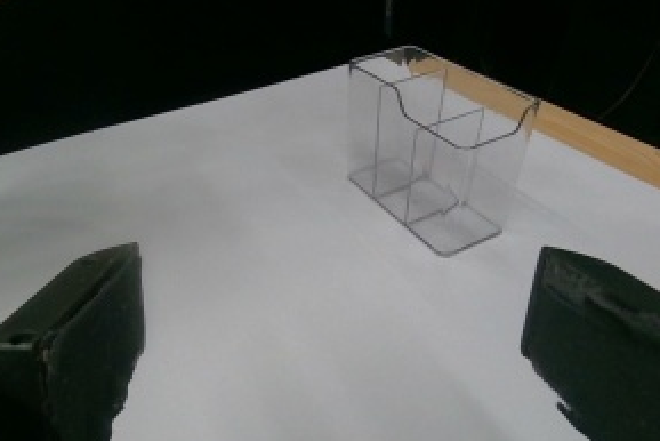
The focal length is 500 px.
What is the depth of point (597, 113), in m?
1.400
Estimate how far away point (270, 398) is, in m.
0.270
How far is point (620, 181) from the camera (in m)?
0.406
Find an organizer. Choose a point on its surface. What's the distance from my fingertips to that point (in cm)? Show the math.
Where the fingertips would meet: pixel (323, 280), depth ≈ 11.2 cm
Organizer: pixel (439, 149), depth ≈ 30.7 cm
Ahead = object depth − fingertip depth = 30.7 − 11.2 = 19.5 cm
Right of the fingertips ≈ 8.7 cm
Down from the fingertips ≈ -6.9 cm
Straight-line distance = √(ahead² + right² + down²) = √(19.5² + 8.7² + (-6.9)²) = 22.4 cm
